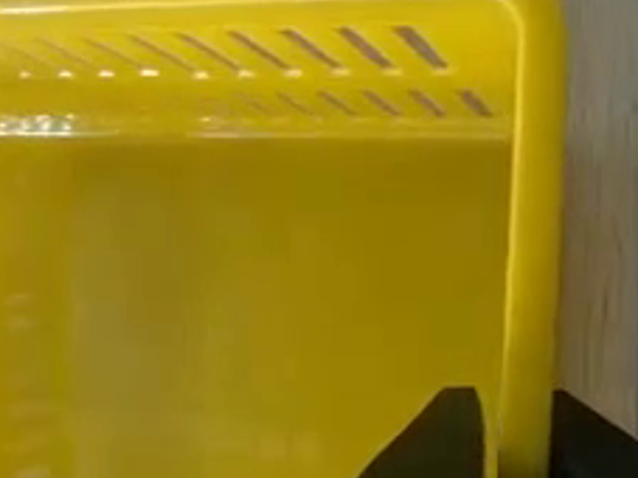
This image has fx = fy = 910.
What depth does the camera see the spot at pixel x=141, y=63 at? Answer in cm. 13.9 cm
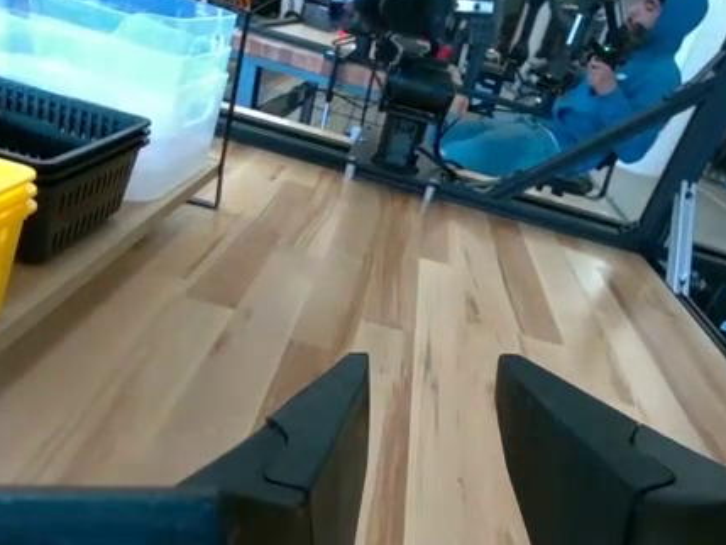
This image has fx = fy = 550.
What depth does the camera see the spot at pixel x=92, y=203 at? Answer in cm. 32.9 cm
